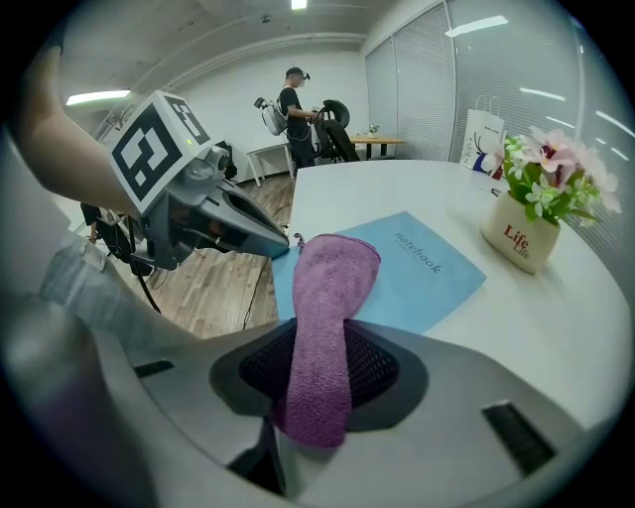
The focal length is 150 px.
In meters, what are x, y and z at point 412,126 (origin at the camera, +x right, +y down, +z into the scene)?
(1.327, -1.732, 1.567)

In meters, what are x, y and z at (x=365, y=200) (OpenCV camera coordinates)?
(0.094, -0.095, 0.284)

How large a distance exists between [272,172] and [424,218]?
3.947m

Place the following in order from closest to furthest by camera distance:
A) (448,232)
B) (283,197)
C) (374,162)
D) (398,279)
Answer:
1. (398,279)
2. (448,232)
3. (374,162)
4. (283,197)

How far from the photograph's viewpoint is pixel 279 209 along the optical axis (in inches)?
81.34

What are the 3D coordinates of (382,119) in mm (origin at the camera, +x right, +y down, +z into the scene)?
(1232, -2487, 2230)

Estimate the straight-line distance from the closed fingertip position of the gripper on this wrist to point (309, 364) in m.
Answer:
0.033

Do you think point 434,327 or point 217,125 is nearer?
point 434,327

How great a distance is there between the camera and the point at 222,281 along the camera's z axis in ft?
4.070

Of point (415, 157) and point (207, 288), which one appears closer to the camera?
point (207, 288)

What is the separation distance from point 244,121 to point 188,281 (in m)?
3.525

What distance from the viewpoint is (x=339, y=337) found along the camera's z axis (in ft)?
0.293

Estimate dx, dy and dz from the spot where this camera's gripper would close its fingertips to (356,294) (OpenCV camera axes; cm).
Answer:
(3.5, -1.9, 0.1)

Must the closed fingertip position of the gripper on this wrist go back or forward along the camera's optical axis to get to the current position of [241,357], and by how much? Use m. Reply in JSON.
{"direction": "back", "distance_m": 0.055}

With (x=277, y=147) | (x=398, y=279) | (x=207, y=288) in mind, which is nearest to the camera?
(x=398, y=279)

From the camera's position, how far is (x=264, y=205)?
2247mm

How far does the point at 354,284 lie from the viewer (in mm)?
108

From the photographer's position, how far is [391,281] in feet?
0.453

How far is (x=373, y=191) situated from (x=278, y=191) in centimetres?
261.6

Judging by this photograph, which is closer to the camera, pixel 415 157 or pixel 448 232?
pixel 448 232

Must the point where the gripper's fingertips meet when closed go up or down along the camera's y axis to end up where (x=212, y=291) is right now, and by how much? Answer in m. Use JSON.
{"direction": "down", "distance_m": 0.330}

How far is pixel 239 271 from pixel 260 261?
0.714 ft

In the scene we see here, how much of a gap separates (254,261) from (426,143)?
2.473 metres

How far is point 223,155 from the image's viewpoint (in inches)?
5.37

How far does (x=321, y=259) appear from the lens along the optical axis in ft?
0.415

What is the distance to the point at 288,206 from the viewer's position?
6.834 ft

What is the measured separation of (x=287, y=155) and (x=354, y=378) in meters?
3.589
